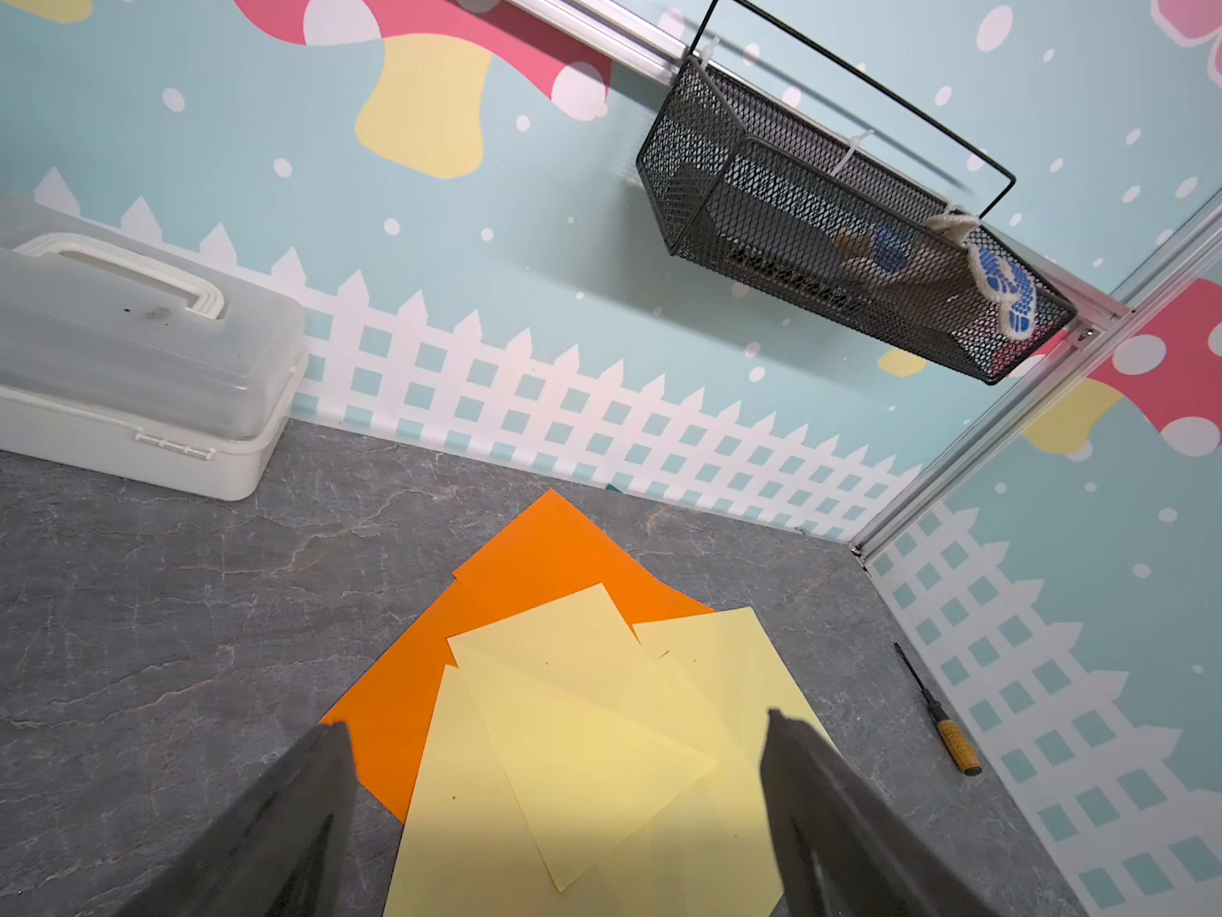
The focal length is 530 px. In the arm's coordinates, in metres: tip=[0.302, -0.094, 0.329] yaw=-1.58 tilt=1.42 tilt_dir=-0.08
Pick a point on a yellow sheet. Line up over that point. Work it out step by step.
Yellow sheet: pixel (554, 672)
Where the gripper would land: below the picture
Gap right in the picture ~ 0.136 m
Gap up in the picture ~ 0.239 m
Picture right, in the arm's axes = (cos(yaw), sin(yaw)) = (cos(-1.58), sin(-1.58)) = (-0.009, -1.000)
Picture up, in the arm's axes = (-sin(yaw), cos(yaw)) = (1.000, -0.009)
Move = gap right * picture right + gap up * picture up = 0.136 * (-0.009, -1.000) + 0.239 * (1.000, -0.009) = (0.238, -0.138) m
New position = tip + move = (0.302, -0.094) + (0.238, -0.138) = (0.540, -0.232) m
Distance to move = sqrt(0.238**2 + (-0.138)**2) = 0.275 m
Lined up before moving (within 0.02 m)? 0.275 >= 0.02, so no
